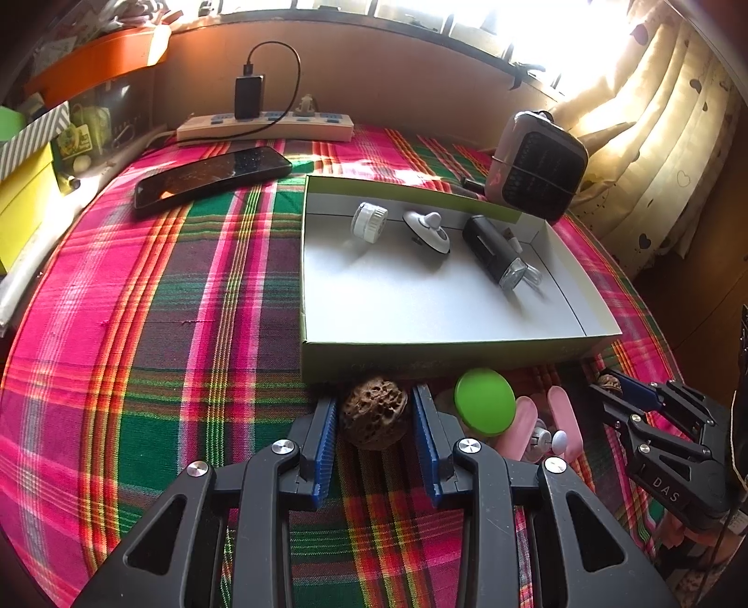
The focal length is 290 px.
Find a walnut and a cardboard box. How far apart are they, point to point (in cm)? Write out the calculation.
Walnut: at (375, 410), depth ≈ 10.3 cm
Cardboard box: at (393, 307), depth ≈ 17.6 cm
Gap across the image ≈ 4.2 cm
Depth gap = 17.6 − 10.3 = 7.3 cm
Total distance = √(gap across the image² + depth gap²) = √(4.2² + 7.3²) = 8.4 cm
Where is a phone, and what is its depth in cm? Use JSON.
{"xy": [211, 176], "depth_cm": 21.4}
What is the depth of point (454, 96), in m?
0.415
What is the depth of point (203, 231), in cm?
18.3
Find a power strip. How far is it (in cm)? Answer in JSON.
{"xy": [323, 127], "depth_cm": 32.4}
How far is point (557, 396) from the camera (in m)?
0.135
